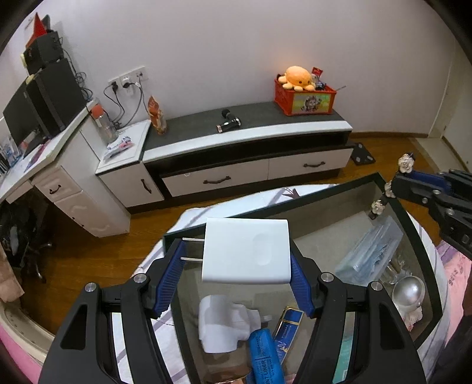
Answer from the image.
the white box @ 246,250 aperture needed	1.9 inches
further back: the TV cabinet or the dark blue flat box @ 288,328	The TV cabinet
depth to the white box @ 246,250	3.8 inches
